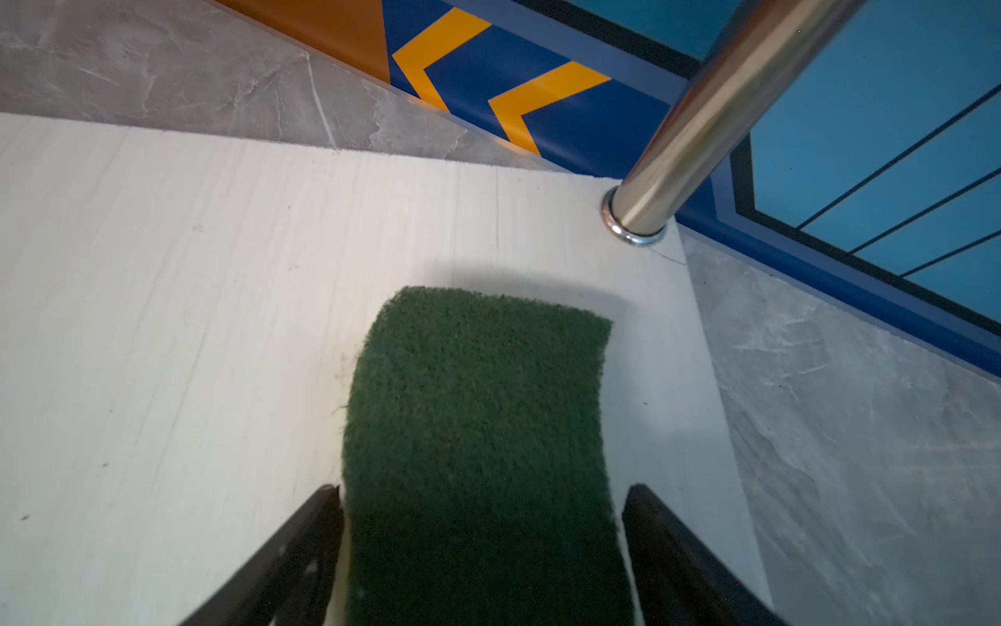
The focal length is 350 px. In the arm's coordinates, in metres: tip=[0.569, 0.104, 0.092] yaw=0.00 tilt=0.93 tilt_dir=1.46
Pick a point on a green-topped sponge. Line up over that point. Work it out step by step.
Green-topped sponge: pixel (476, 390)
Spot straight below the gripper: (492, 507)
Gap right in the picture ≈ -0.007 m
Gap up in the picture ≈ 0.026 m
Picture right, in the arm's axes = (cos(yaw), sin(yaw)) = (cos(0.00), sin(0.00)) = (1.000, 0.000)
Picture up, in the arm's axes = (-sin(yaw), cos(yaw)) = (0.000, 1.000)
Move = gap right × picture right + gap up × picture up = -0.007 × (1.000, 0.000) + 0.026 × (0.000, 1.000) = (-0.007, 0.026) m
Target = tip + move = (0.569, 0.104) + (-0.007, 0.026) = (0.562, 0.130) m
Distance to move = √((-0.007)² + 0.026²) = 0.027 m
Already lined up (within 0.02 m)? 0.027 ≥ 0.02, so no
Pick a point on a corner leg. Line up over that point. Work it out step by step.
Corner leg: pixel (682, 124)
Spot straight below the gripper: (492, 507)
Gap right in the picture ≈ 0.057 m
Gap up in the picture ≈ 0.107 m
Picture right, in the arm's axes = (cos(yaw), sin(yaw)) = (cos(0.00), sin(0.00)) = (1.000, 0.000)
Picture up, in the arm's axes = (-sin(yaw), cos(yaw)) = (0.000, 1.000)
Move = gap right × picture right + gap up × picture up = 0.057 × (1.000, 0.000) + 0.107 × (0.000, 1.000) = (0.057, 0.107) m
Target = tip + move = (0.569, 0.104) + (0.057, 0.107) = (0.626, 0.211) m
Distance to move = √(0.057² + 0.107²) = 0.121 m
Already lined up (within 0.02 m)? 0.121 ≥ 0.02, so no
